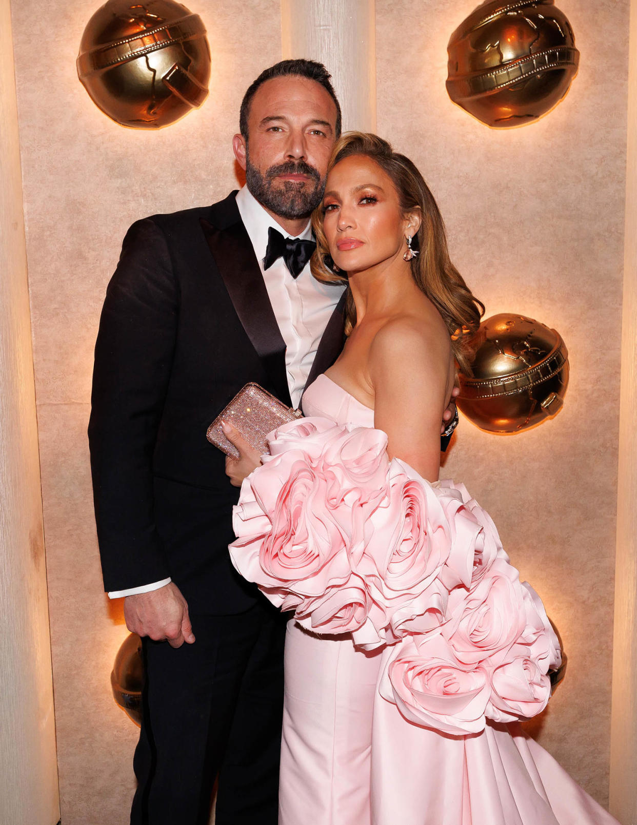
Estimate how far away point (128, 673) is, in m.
2.502
